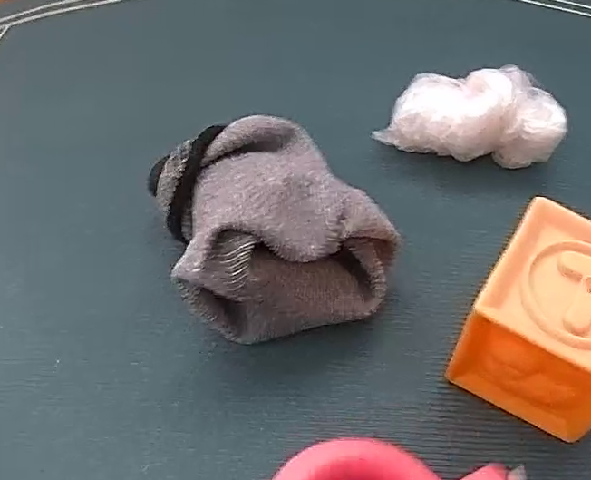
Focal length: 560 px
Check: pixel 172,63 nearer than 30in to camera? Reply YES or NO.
YES.
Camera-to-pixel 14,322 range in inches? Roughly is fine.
About 9in.
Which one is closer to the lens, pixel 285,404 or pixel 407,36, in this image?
Pixel 285,404.
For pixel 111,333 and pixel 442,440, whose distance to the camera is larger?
Pixel 111,333.
